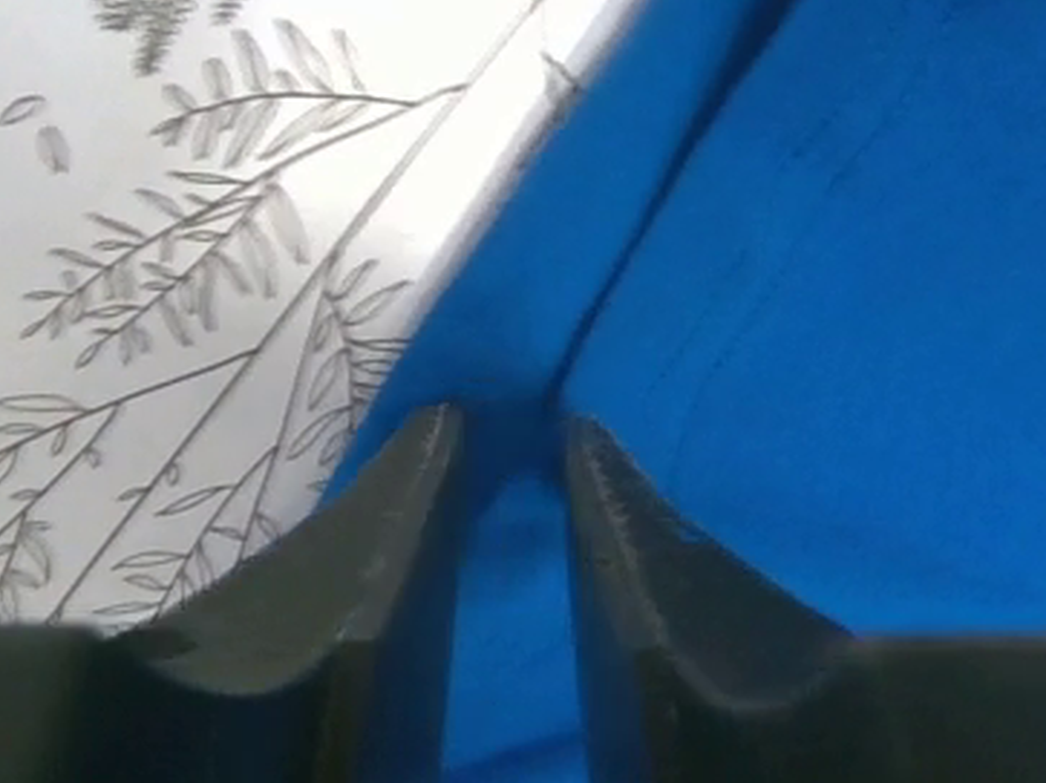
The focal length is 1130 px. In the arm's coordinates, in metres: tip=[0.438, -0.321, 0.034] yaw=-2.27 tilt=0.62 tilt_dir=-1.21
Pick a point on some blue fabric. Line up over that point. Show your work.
Blue fabric: at (992, 231)
Going straight down, the gripper lands at: (494, 418)
Gap right in the picture ≈ 0.073 m
Gap up in the picture ≈ 0.022 m
Picture right, in the arm's axes = (cos(yaw), sin(yaw)) = (cos(-2.27), sin(-2.27)) = (-0.644, -0.765)
Picture up, in the arm's axes = (-sin(yaw), cos(yaw)) = (0.765, -0.644)
Move = gap right · picture right + gap up · picture up = 0.073 · (-0.644, -0.765) + 0.022 · (0.765, -0.644) = (-0.030, -0.070) m
New position = tip + move = (0.438, -0.321) + (-0.030, -0.070) = (0.408, -0.391) m
Distance to move = √((-0.030)² + (-0.070)²) = 0.076 m
Lined up before moving (within 0.02 m)? 0.076 ≥ 0.02, so no
